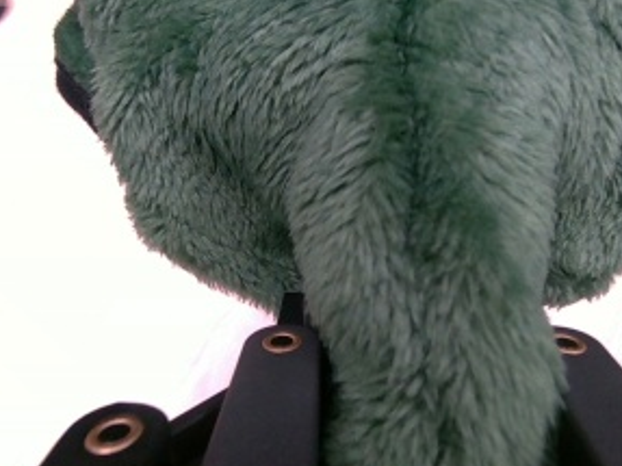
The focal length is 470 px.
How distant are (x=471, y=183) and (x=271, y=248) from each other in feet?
0.136

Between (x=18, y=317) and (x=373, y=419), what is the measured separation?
25.0cm

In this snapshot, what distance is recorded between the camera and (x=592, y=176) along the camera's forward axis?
0.256 ft

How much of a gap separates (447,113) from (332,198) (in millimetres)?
21

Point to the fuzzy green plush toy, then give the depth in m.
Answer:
(415,196), 0.069 m

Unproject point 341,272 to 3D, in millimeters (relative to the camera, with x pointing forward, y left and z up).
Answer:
(72, -5, -6)

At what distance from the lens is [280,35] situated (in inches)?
3.02

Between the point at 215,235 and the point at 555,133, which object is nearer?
the point at 555,133

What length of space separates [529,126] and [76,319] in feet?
0.818

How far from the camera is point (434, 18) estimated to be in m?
0.071

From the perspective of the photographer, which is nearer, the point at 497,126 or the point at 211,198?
the point at 497,126

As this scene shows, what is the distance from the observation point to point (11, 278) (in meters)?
0.266

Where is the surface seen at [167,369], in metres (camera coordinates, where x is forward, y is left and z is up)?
(0.242, 0.071, -0.069)

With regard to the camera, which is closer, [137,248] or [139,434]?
[139,434]

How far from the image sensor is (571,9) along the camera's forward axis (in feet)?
0.237

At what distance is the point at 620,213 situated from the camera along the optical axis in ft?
0.269

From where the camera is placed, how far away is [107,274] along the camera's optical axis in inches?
10.43

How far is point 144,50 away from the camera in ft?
0.275
